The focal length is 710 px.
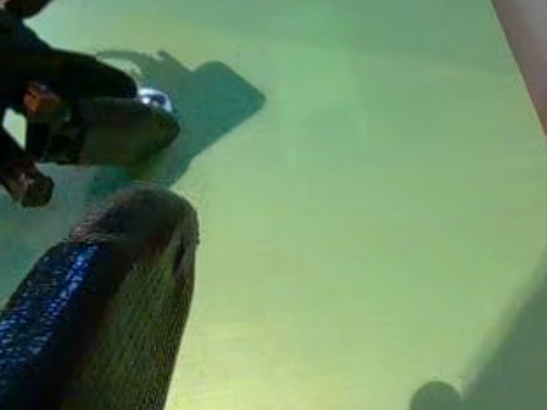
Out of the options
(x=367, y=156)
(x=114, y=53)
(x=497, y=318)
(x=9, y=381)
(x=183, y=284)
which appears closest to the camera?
(x=9, y=381)

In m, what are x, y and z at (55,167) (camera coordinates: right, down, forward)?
(-0.098, -0.018, 0.339)

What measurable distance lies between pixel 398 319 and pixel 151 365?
0.19m

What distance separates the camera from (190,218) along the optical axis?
0.10 meters

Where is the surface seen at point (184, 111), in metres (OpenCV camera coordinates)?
(-0.042, -0.046, 0.348)

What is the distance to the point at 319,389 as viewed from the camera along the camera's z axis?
25.8 centimetres

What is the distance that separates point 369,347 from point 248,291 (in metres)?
0.05

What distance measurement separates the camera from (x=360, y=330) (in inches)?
10.51

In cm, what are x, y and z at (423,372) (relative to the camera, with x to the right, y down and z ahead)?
(5.4, 6.0, 25.2)

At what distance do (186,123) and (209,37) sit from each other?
0.191ft

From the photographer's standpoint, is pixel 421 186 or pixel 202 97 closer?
pixel 421 186

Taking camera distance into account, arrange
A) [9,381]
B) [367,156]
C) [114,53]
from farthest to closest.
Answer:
[114,53] > [367,156] > [9,381]

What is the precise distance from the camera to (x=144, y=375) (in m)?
0.08

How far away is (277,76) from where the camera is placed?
35.0 centimetres

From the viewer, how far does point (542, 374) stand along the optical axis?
9.52 inches

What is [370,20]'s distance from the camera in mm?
360

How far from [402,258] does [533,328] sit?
0.06 meters

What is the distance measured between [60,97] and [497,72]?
19.2 centimetres

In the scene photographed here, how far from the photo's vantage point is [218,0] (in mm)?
390

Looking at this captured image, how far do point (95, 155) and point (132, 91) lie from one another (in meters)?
0.04

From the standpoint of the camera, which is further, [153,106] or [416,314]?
[153,106]

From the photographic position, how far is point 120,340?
0.244ft

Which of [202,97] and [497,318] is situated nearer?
[497,318]
